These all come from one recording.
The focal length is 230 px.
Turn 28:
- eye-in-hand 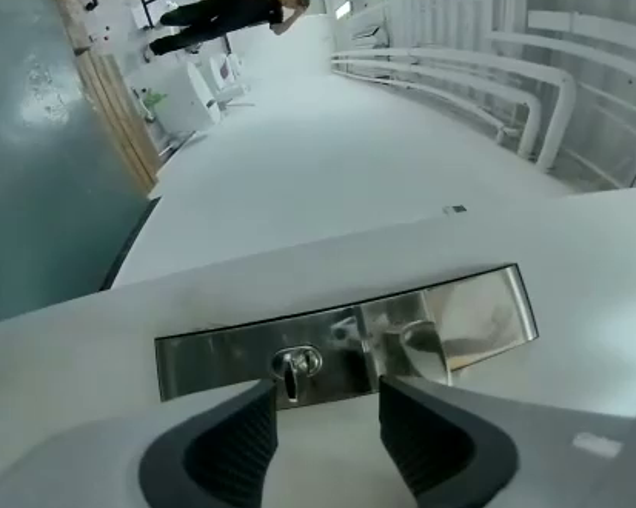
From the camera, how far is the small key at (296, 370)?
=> 16.1 cm.
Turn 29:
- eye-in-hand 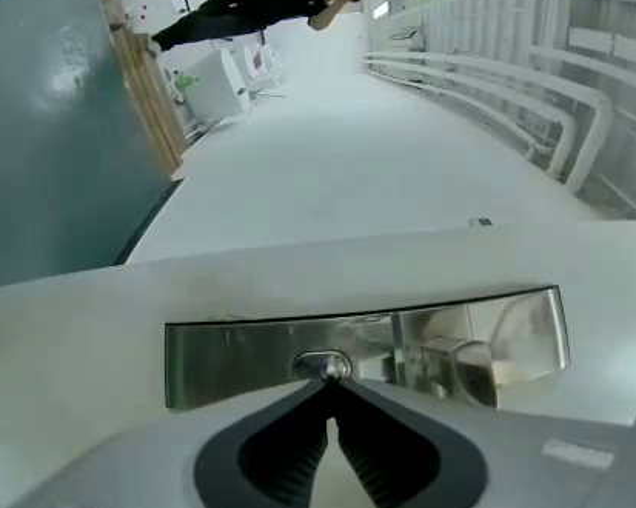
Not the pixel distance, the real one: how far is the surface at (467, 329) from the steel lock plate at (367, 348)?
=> 7.6 cm.
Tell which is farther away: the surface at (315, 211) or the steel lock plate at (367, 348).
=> The surface at (315, 211).
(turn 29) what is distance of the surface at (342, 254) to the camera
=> 18.4 cm.
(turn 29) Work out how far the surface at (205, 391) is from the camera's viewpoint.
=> 14.5 cm.
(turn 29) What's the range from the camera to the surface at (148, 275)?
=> 19.2 cm.
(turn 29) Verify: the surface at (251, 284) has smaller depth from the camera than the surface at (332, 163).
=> Yes.
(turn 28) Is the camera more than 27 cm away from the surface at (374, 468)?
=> No.
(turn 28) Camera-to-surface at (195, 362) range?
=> 16.7 cm.
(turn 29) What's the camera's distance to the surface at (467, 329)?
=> 14.6 cm.
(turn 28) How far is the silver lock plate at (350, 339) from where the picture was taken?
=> 16.7 cm.
